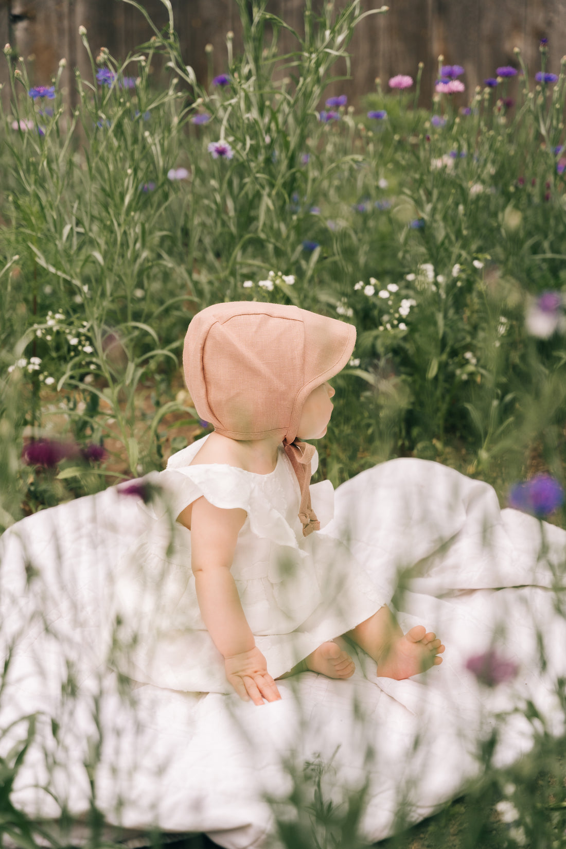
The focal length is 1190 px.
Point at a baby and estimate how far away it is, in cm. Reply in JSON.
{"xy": [266, 413], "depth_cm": 139.4}
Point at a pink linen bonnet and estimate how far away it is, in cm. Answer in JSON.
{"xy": [264, 373], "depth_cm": 137.5}
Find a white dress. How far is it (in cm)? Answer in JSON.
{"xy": [261, 574], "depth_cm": 144.1}
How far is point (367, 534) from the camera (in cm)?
179.1
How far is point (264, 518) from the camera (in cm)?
138.1
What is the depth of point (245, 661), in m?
1.351
